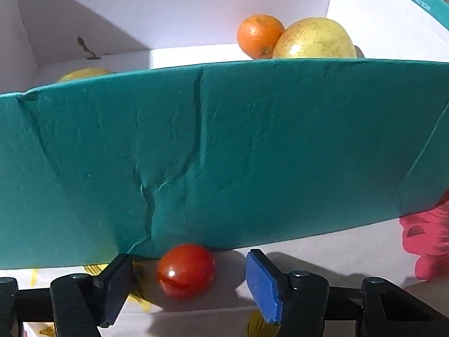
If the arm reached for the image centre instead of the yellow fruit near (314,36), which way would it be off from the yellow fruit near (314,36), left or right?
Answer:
Left.
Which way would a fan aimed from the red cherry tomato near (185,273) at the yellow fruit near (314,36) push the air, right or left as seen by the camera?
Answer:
Right.
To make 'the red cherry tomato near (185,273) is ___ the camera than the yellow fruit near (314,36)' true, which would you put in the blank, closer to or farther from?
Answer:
Closer to.
